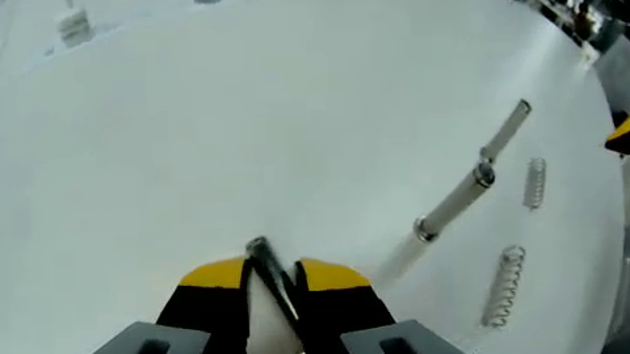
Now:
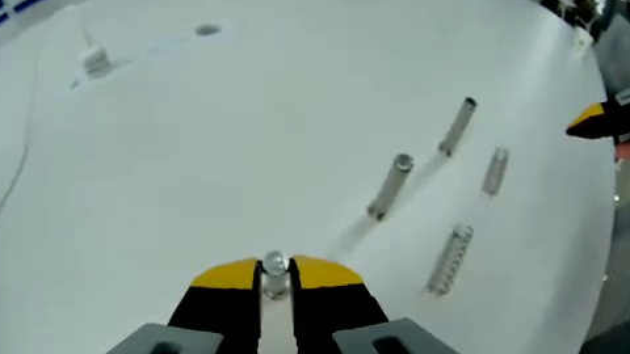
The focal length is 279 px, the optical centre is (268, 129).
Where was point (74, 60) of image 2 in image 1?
[50, 24]
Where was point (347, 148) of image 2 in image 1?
[384, 147]
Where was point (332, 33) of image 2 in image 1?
[352, 14]
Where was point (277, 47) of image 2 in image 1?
[291, 22]
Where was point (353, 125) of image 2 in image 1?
[389, 119]
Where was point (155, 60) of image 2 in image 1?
[145, 26]
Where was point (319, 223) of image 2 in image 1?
[358, 245]
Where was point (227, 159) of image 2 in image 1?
[233, 151]
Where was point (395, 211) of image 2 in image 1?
[444, 229]
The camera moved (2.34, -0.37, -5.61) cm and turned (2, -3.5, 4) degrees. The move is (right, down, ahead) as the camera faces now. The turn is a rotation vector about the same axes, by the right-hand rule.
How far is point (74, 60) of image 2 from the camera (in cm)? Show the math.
In image 1: (50, 24)
Lens distortion: too large to triangulate
Depth ≈ 37.1 cm
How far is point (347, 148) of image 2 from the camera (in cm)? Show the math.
In image 1: (384, 147)
Lens distortion: too large to triangulate
Depth ≈ 22.4 cm
